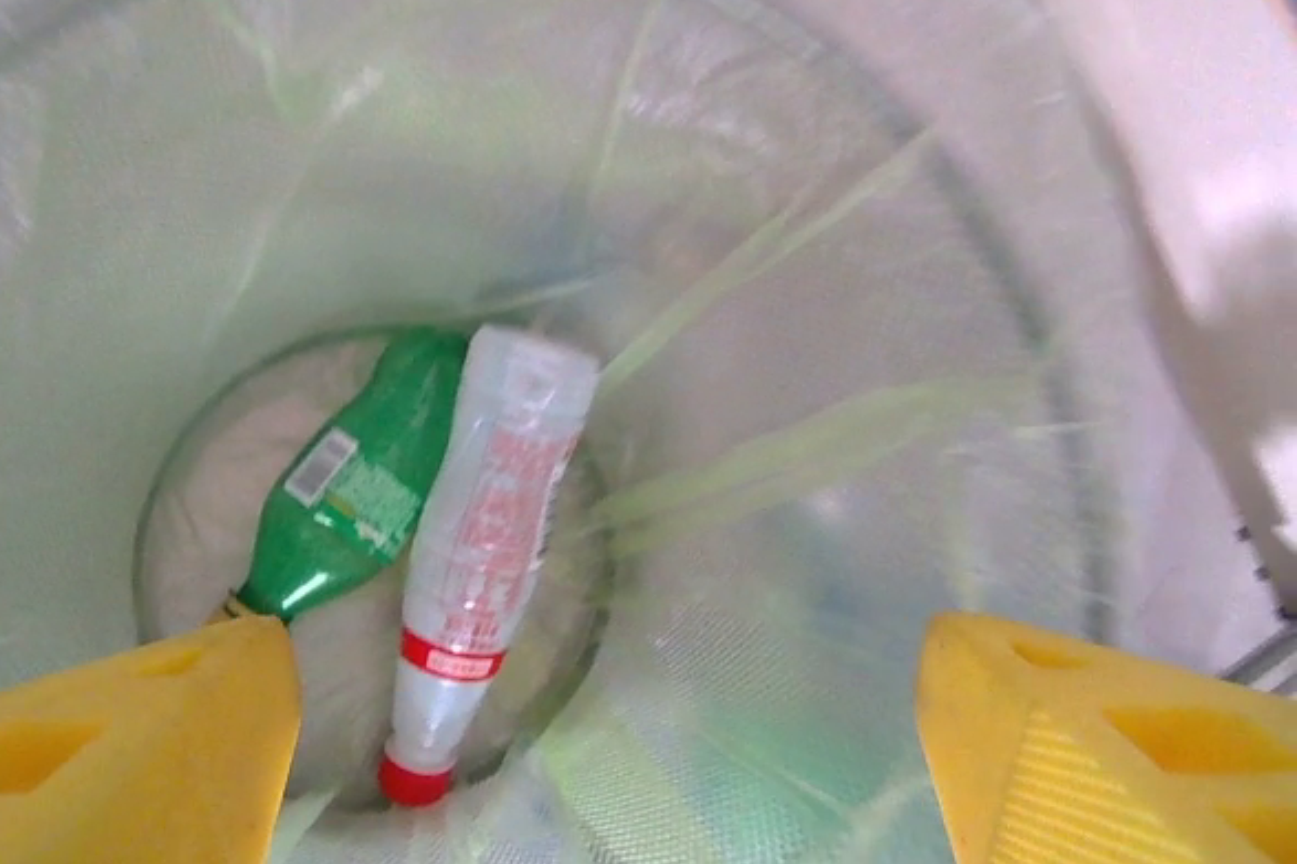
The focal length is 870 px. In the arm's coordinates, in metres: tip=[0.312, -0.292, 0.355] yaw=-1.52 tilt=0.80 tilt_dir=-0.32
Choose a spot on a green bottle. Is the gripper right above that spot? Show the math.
Green bottle: pixel (359, 482)
Spot straight below the gripper: (355, 608)
Error right in the picture ≈ -0.004 m
Error up in the picture ≈ 0.051 m
Picture right, in the arm's axes = (cos(yaw), sin(yaw)) = (cos(-1.52), sin(-1.52)) = (0.051, -0.999)
Picture up, in the arm's axes = (-sin(yaw), cos(yaw)) = (0.999, 0.051)
Move = error right * picture right + error up * picture up = -0.004 * (0.051, -0.999) + 0.051 * (0.999, 0.051) = (0.051, 0.007) m
Target = tip + move = (0.312, -0.292) + (0.051, 0.007) = (0.363, -0.285) m
Length of the move = sqrt(0.051^2 + 0.007^2) = 0.051 m
Lined up (within 0.02 m)? 0.051 >= 0.02, so no
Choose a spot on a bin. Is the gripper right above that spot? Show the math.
Bin: pixel (834, 250)
Spot straight below the gripper: (355, 608)
Error right in the picture ≈ 0.101 m
Error up in the picture ≈ 0.095 m
Picture right, in the arm's axes = (cos(yaw), sin(yaw)) = (cos(-1.52), sin(-1.52)) = (0.051, -0.999)
Picture up, in the arm's axes = (-sin(yaw), cos(yaw)) = (0.999, 0.051)
Move = error right * picture right + error up * picture up = 0.101 * (0.051, -0.999) + 0.095 * (0.999, 0.051) = (0.100, -0.096) m
Target = tip + move = (0.312, -0.292) + (0.100, -0.096) = (0.412, -0.388) m
Length of the move = sqrt(0.100^2 + (-0.096)^2) = 0.139 m
Lined up (within 0.02 m)? 0.139 >= 0.02, so no
